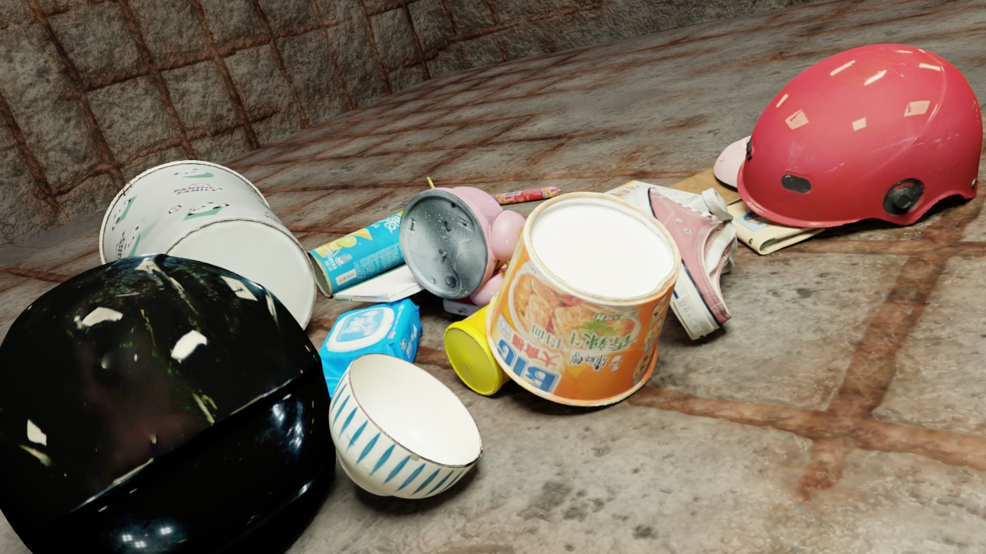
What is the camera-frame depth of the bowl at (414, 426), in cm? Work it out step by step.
Edges: (329, 428), (478, 428)
Real size across the view ≈ 11.0 cm
Size in the image = 478 - 329 = 149 px
Focal length ≈ 710 px
Depth = focal length * real size / size in the image = 710 * 11.0 / 149 = 52.4 cm
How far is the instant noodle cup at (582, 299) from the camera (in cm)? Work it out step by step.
Edges: (630, 203), (545, 399)
Real size across the view ≈ 17.2 cm
Size in the image = sqrt((630 - 545)^2 + (399 - 203)^2) = 214 px
Depth = focal length * real size / size in the image = 710 * 17.2 / 214 = 57.1 cm
